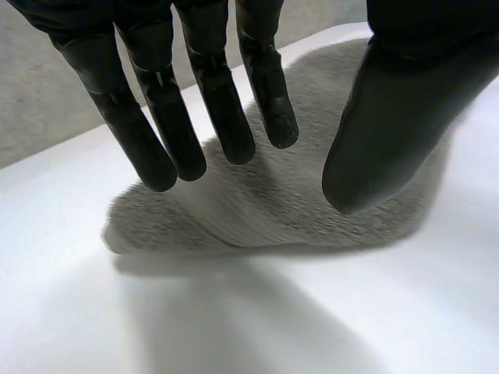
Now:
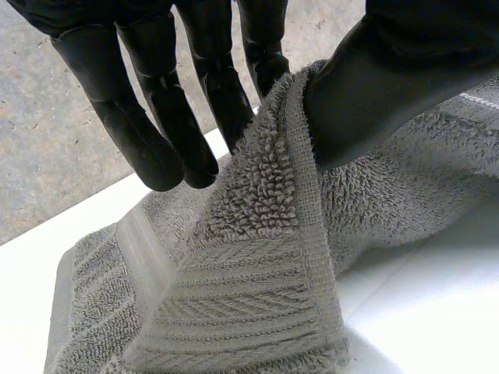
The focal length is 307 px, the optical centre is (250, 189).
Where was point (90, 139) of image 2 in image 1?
[34, 98]
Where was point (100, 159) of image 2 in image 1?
[44, 119]
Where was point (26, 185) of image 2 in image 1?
out of view
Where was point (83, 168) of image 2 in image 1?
[27, 126]
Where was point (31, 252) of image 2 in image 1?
out of view
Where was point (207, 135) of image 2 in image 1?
hidden
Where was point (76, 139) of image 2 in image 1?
[20, 97]
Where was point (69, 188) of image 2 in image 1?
[13, 144]
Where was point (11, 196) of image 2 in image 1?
out of view
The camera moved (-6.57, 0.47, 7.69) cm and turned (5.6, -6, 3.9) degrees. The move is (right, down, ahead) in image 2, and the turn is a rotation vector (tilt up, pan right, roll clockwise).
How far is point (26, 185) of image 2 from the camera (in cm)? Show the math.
In image 1: out of view, so can't triangulate
Estimated depth ≈ 52.7 cm
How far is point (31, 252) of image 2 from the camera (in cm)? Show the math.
In image 1: out of view, so can't triangulate
Estimated depth ≈ 46.2 cm
